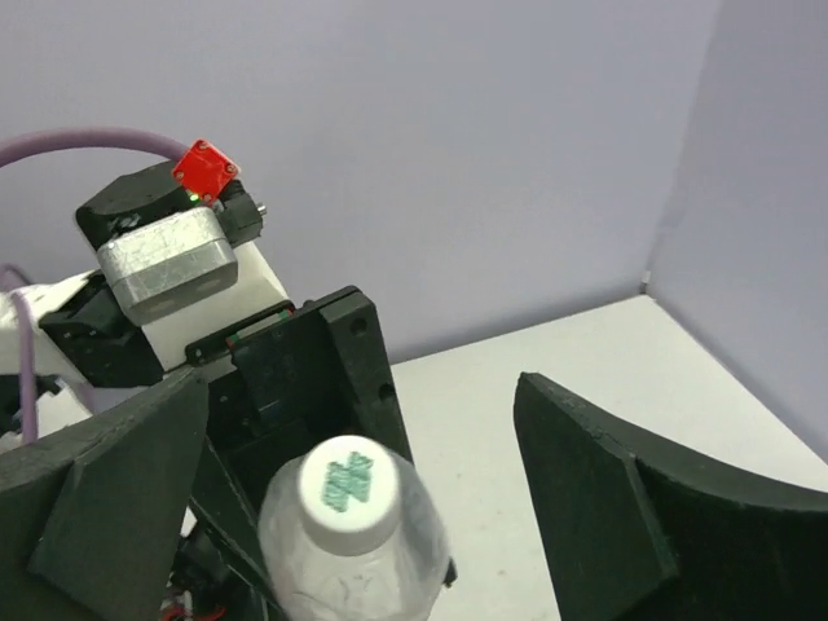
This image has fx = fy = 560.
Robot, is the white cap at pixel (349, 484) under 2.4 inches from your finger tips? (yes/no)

yes

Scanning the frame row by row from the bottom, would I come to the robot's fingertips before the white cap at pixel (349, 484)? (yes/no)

no

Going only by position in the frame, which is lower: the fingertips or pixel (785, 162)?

the fingertips

